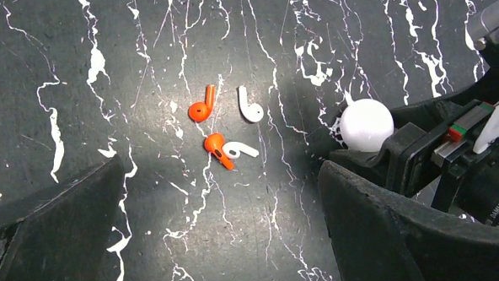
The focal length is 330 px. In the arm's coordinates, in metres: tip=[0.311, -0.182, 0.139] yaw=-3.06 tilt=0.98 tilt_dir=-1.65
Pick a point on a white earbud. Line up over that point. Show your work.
White earbud: pixel (252, 112)
Going straight down, the gripper lands at: (185, 160)
Gap right in the image ≈ 0.054 m
Gap up in the image ≈ 0.040 m
Image right, in the arm's axes = (cos(yaw), sin(yaw)) = (cos(-3.06), sin(-3.06)) = (-0.997, -0.082)
Image up, in the arm's axes = (-sin(yaw), cos(yaw)) = (0.082, -0.997)
Move = gap right × image right + gap up × image up = 0.054 × (-0.997, -0.082) + 0.040 × (0.082, -0.997) = (-0.051, -0.044) m
Target = tip + move = (0.311, -0.182) + (-0.051, -0.044) = (0.260, -0.226) m
Length of the move = √((-0.051)² + (-0.044)²) = 0.067 m
Already lined up (within 0.02 m)? 0.067 ≥ 0.02, so no
